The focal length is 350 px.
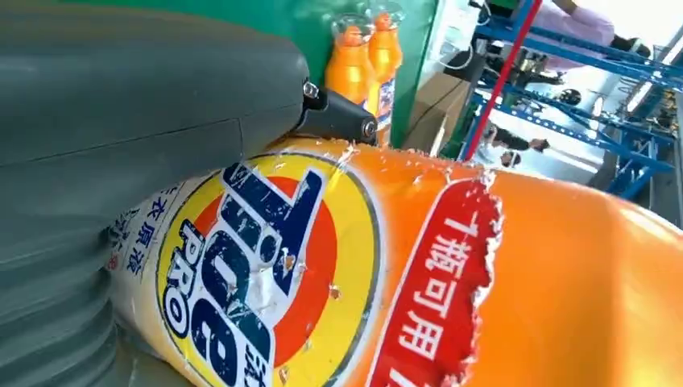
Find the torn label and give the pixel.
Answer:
(266, 267)

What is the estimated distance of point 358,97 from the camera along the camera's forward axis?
520 millimetres
